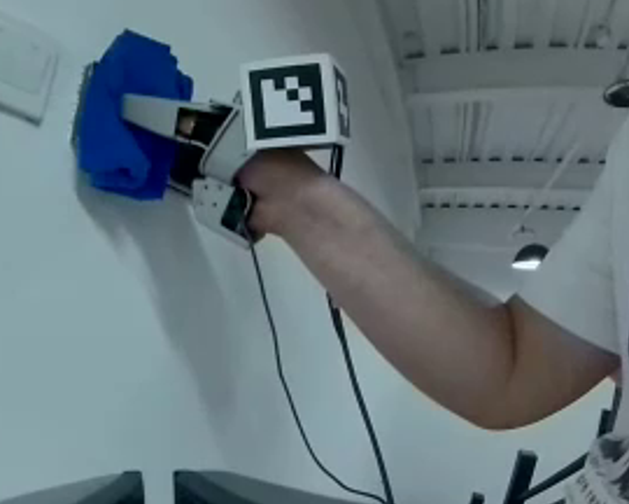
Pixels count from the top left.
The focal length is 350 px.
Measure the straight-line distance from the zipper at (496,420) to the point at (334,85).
No zipper in view, so I can't say.

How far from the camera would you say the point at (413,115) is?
348.0 centimetres

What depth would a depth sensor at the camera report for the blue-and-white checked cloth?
I'd need a view that shows the blue-and-white checked cloth, and this one doesn't.

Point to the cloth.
(117,155)

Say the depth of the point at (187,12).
44.8 centimetres

